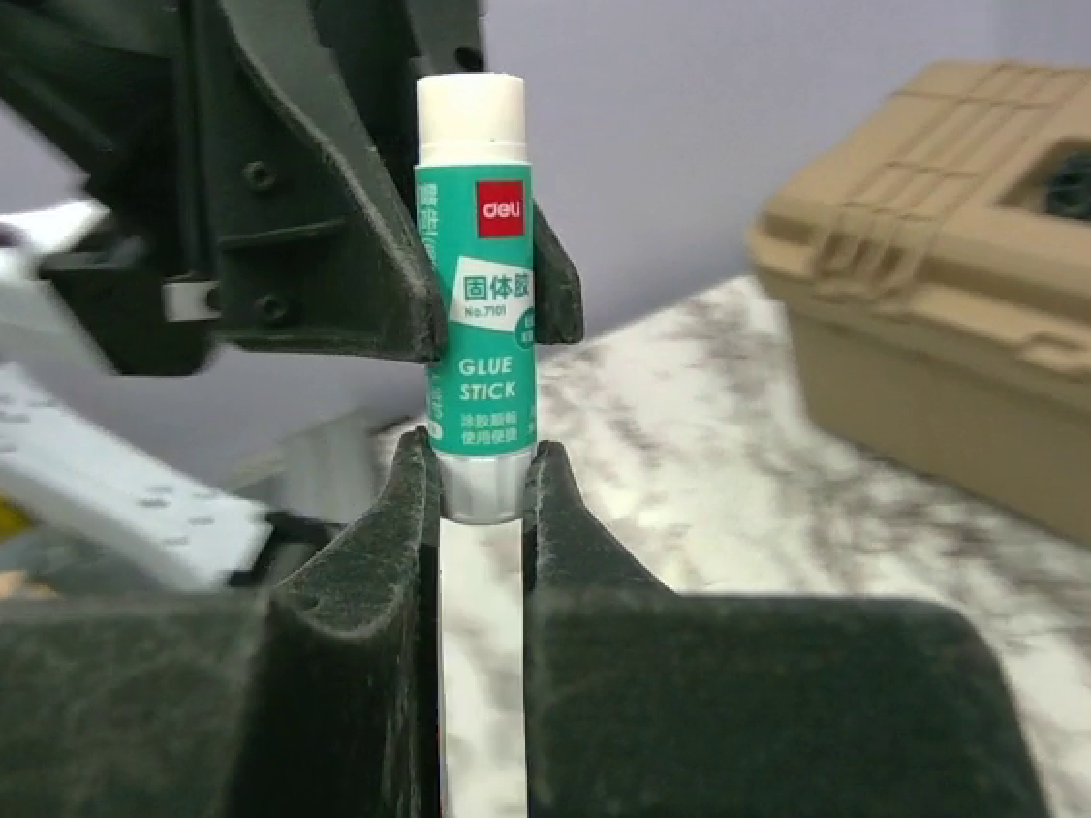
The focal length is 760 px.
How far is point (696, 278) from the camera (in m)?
0.821
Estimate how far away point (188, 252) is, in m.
0.185
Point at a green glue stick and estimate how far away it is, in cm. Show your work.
Pixel: (475, 196)
Opposite edges: (468, 73), (489, 525)
Size in the image = √((489 - 468)² + (525 - 73)²) = 452 px
Real size ≈ 7.4 cm
Depth = focal length · real size / size in the image = 760 · 7.4 / 452 = 12.4 cm
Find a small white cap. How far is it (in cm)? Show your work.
Pixel: (471, 111)
Opposite edges: (419, 117), (524, 117)
Size in the image = 524 - 419 = 105 px
Real size ≈ 1.7 cm
Depth = focal length · real size / size in the image = 760 · 1.7 / 105 = 12.3 cm
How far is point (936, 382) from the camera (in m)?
0.460
